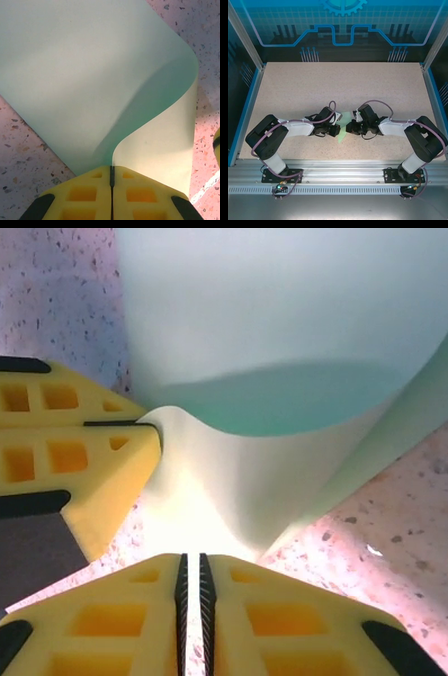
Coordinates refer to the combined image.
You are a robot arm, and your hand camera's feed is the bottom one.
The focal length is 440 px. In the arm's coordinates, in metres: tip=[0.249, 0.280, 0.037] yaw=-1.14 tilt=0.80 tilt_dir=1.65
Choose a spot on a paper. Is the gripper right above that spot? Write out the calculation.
Paper: pixel (297, 283)
Going straight down, the gripper lands at: (270, 529)
Error right in the picture ≈ 0.005 m
Error up in the picture ≈ 0.061 m
Picture right, in the arm's axes = (cos(yaw), sin(yaw)) = (cos(-1.14), sin(-1.14)) = (0.418, -0.909)
Picture up, in the arm's axes = (-sin(yaw), cos(yaw)) = (0.909, 0.418)
Move = error right * picture right + error up * picture up = 0.005 * (0.418, -0.909) + 0.061 * (0.909, 0.418) = (0.058, 0.021) m
New position = tip + move = (0.249, 0.280) + (0.058, 0.021) = (0.307, 0.301) m
Length of the move = sqrt(0.058^2 + 0.021^2) = 0.062 m
Lined up (within 0.02 m)? 0.062 >= 0.02, so no
